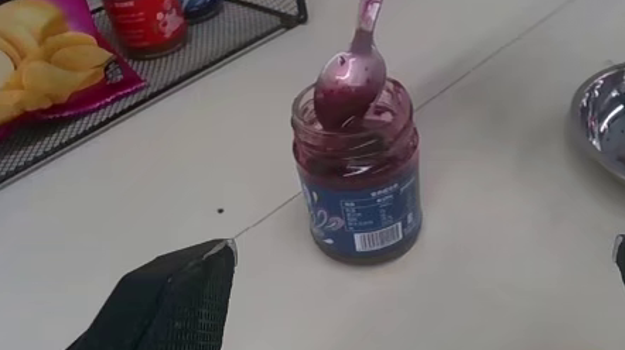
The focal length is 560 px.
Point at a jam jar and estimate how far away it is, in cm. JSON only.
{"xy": [358, 170], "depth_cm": 24.0}
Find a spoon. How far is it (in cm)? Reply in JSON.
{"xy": [351, 78], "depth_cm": 22.8}
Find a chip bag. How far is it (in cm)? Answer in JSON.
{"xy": [19, 52], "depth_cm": 34.0}
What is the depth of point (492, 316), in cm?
25.5
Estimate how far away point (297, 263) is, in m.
0.29
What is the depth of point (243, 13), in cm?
51.8
